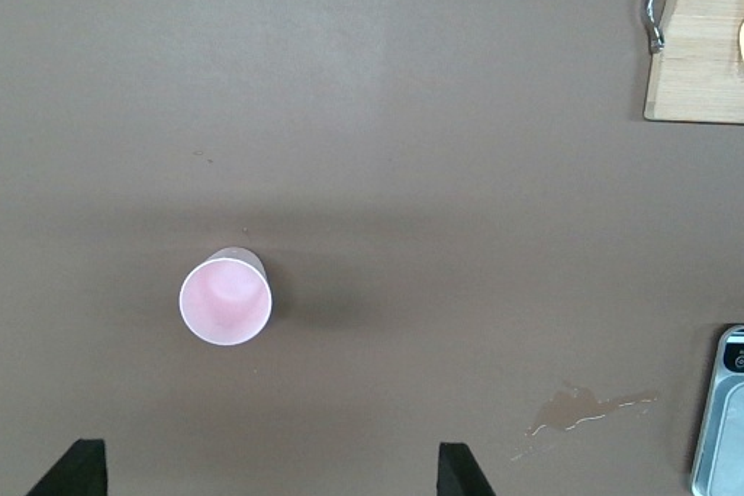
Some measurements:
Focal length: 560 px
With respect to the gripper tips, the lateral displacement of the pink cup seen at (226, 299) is 0.071m to the left.
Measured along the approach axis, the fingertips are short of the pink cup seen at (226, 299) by 0.379m.
